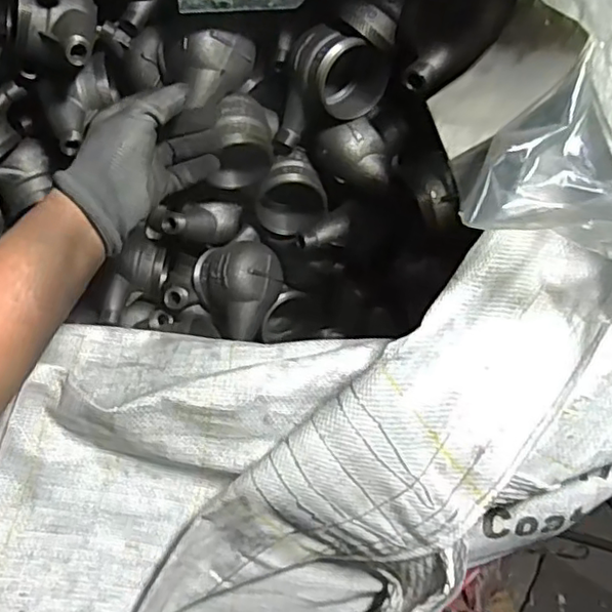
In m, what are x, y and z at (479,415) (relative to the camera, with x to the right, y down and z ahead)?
(0.096, 0.061, 0.381)

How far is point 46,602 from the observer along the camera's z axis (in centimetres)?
42.5

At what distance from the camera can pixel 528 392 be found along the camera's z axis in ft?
1.262

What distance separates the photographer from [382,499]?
394 mm

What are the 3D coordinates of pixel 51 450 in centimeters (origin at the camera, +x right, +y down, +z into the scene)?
(-18.2, 10.3, 43.4)

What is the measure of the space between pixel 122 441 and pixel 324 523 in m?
0.146

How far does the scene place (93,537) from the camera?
1.459 ft

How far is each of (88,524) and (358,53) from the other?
0.487 m

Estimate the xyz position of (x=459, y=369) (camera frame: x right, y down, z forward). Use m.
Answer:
(0.085, 0.035, 0.377)

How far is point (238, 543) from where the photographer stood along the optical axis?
42.6cm

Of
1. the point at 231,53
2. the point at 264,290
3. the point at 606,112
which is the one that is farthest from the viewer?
the point at 264,290

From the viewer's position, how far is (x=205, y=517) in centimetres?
41.7

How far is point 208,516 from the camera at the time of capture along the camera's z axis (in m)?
0.416

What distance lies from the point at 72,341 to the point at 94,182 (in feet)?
0.498

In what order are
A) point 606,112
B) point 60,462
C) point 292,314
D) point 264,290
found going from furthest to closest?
point 292,314, point 264,290, point 60,462, point 606,112

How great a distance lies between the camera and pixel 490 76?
430 mm

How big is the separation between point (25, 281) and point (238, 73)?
355mm

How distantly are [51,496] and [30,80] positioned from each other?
424mm

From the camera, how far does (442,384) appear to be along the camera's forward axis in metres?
0.375

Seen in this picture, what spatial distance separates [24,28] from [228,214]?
297 mm

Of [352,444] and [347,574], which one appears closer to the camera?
[352,444]

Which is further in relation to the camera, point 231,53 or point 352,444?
point 231,53

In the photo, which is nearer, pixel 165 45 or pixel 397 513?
pixel 397 513
